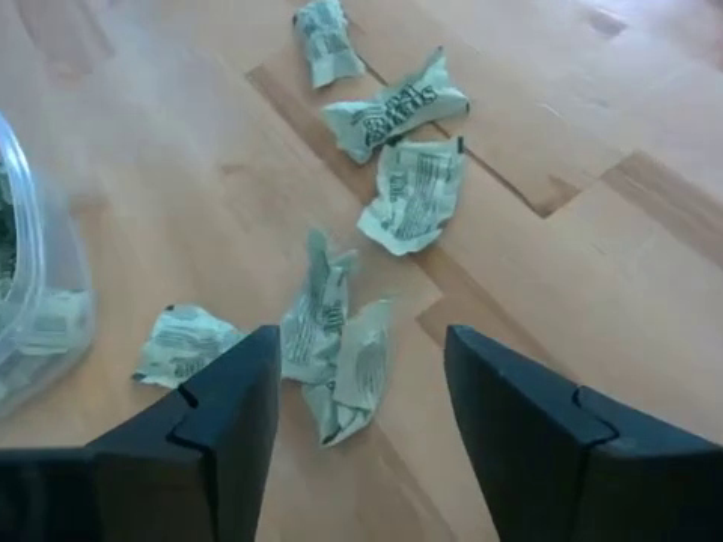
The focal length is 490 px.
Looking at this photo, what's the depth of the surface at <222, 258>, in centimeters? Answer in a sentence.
In camera coordinates, the surface at <222, 258> has a depth of 19.5 centimeters.

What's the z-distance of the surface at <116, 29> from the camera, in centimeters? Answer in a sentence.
Looking through the camera, the surface at <116, 29> is about 28.4 centimeters away.

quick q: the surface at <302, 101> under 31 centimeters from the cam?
Yes

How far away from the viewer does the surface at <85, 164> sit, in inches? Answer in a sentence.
From the lens, the surface at <85, 164> is about 9.3 inches away.

